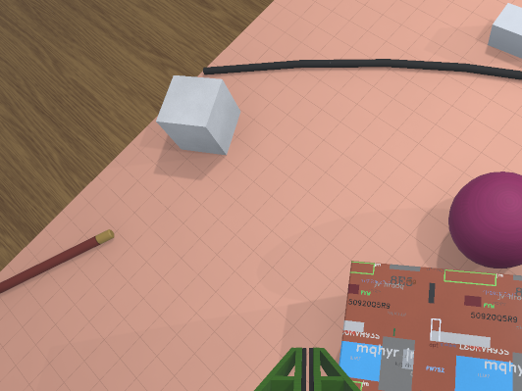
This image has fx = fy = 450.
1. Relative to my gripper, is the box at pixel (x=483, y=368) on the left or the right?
right
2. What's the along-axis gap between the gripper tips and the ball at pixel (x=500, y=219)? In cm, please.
12.9
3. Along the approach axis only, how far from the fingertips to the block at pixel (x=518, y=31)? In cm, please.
26.0
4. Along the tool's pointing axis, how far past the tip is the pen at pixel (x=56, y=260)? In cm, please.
23.5
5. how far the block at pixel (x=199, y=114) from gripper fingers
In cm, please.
27.2
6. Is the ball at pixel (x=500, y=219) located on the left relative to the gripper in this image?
no
